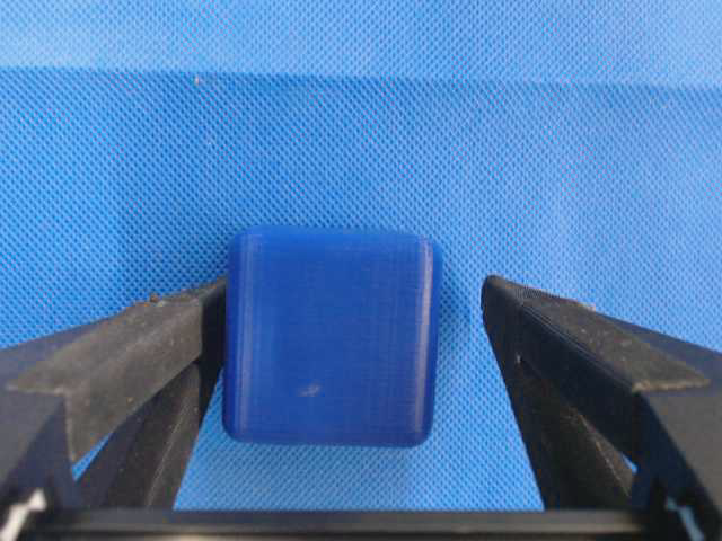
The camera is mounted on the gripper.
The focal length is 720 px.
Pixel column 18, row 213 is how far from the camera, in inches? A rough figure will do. approx. 7 in
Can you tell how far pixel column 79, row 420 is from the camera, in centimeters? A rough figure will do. approx. 9 cm
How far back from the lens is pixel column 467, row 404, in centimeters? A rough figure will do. approx. 18 cm
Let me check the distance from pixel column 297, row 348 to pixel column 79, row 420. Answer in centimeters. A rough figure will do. approx. 5 cm
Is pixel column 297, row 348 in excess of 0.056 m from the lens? yes
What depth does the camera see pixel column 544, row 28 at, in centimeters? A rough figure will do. approx. 17 cm
